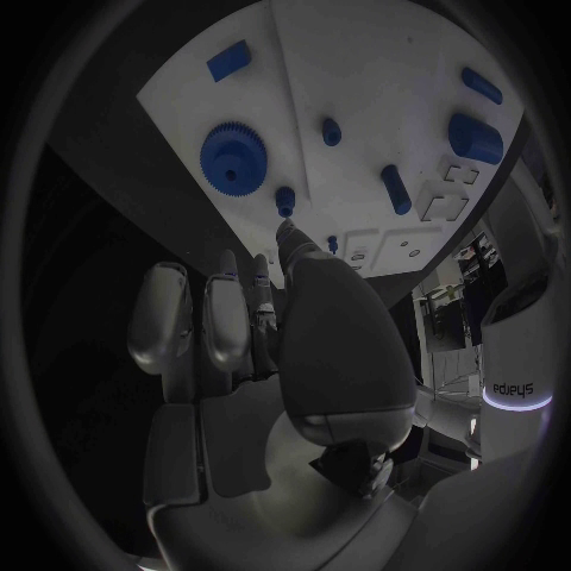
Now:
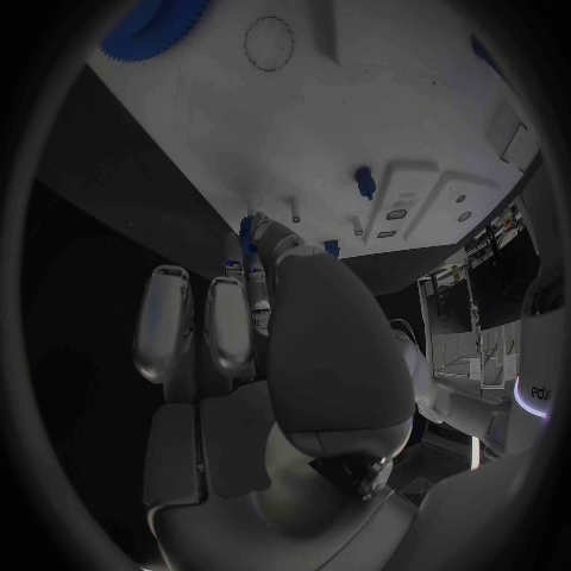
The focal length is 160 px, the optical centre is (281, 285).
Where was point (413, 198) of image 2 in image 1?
[365, 248]
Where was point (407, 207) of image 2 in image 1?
[363, 253]
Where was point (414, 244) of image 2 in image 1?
[381, 273]
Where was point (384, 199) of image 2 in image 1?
[346, 250]
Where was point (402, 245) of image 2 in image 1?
[372, 274]
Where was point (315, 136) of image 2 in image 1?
[304, 225]
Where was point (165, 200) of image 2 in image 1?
[219, 244]
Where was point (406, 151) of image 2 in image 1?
[355, 226]
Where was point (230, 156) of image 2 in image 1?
[262, 232]
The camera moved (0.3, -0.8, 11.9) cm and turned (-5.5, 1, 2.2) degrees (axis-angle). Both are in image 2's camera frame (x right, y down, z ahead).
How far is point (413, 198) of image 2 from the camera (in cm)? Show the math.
Same point in image 1: (365, 248)
Lens distortion: too large to triangulate
Estimated depth ≈ 11.7 cm
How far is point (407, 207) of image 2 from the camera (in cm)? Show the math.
Same point in image 1: (363, 253)
Lens distortion: too large to triangulate
Estimated depth ≈ 13.0 cm
